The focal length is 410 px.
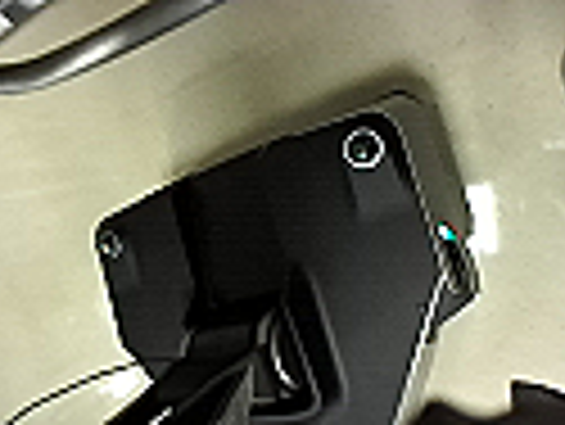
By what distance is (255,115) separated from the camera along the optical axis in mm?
927

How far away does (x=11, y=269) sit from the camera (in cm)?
151.6

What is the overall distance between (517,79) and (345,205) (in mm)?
402

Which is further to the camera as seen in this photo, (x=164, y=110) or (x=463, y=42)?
(x=164, y=110)

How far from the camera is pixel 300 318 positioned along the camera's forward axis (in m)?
0.59

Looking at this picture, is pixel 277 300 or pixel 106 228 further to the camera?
pixel 106 228

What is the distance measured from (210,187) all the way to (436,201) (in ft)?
1.28

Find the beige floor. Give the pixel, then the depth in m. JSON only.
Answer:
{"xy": [282, 101], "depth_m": 0.890}

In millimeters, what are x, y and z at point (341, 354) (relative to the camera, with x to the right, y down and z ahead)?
(85, 206, 585)

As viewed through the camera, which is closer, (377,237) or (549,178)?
(377,237)

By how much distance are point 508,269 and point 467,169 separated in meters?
0.20

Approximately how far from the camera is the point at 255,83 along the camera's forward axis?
91.1cm

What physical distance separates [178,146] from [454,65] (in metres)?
0.66

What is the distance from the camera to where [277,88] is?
888mm

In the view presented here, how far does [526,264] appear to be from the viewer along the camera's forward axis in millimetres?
718

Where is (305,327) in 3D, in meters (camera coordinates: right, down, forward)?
(0.034, 0.167, 0.590)

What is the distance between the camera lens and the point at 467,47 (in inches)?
27.56

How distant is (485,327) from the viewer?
0.78 metres
